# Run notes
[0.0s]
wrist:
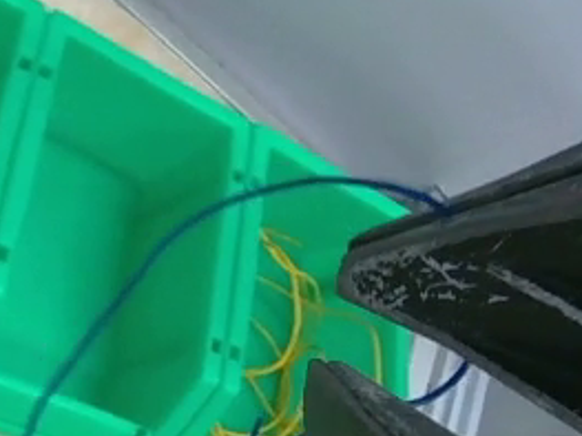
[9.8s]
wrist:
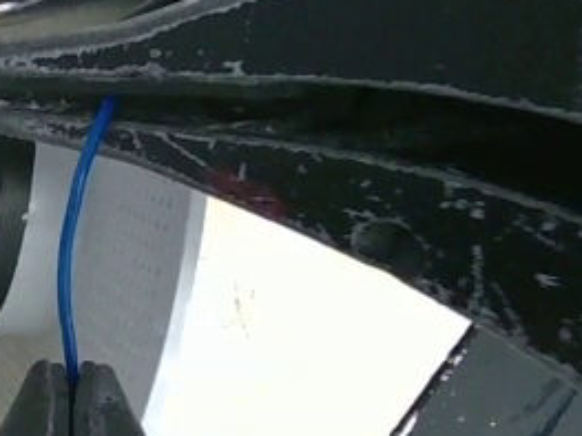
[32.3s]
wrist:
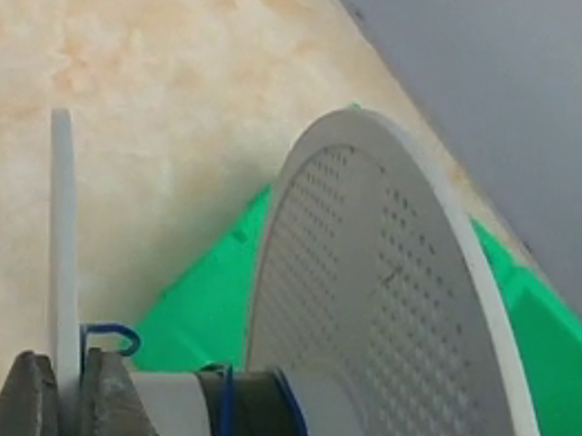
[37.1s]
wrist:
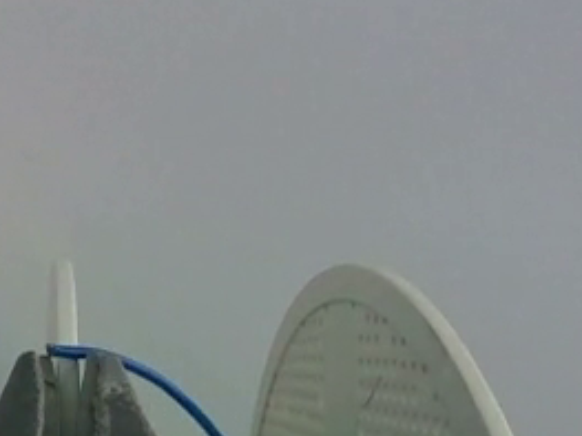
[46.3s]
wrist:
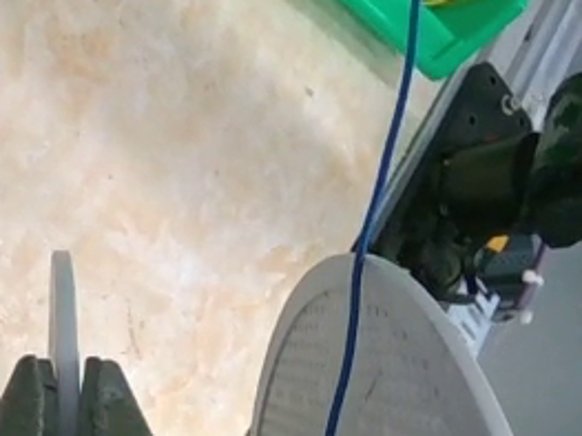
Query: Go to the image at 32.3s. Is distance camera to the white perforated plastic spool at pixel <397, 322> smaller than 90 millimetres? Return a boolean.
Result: False
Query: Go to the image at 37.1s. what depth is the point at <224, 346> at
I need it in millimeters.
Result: 817
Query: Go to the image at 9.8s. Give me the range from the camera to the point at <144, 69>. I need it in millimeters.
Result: 126
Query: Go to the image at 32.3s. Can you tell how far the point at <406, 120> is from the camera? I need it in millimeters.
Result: 683
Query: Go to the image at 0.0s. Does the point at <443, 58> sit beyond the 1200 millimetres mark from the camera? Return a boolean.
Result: False
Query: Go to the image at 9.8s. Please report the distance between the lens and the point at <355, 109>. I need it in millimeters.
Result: 124
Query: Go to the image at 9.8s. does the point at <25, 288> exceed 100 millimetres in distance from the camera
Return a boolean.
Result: True
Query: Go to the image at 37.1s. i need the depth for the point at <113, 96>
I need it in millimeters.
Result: 788
